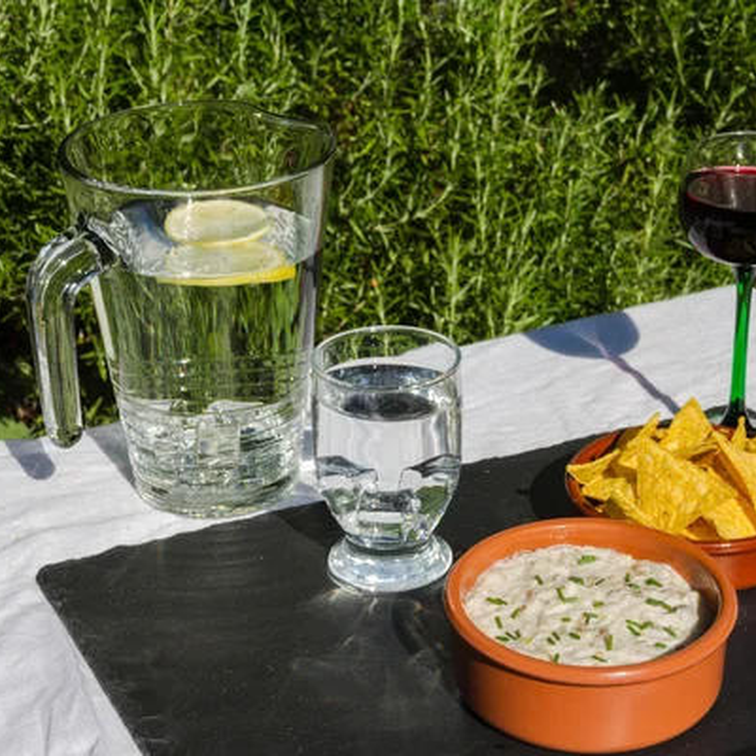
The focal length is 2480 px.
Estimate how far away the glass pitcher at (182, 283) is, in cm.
129.2
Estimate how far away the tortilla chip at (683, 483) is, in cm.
120.9
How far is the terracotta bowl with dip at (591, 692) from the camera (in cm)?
111.0
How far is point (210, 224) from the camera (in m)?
1.246
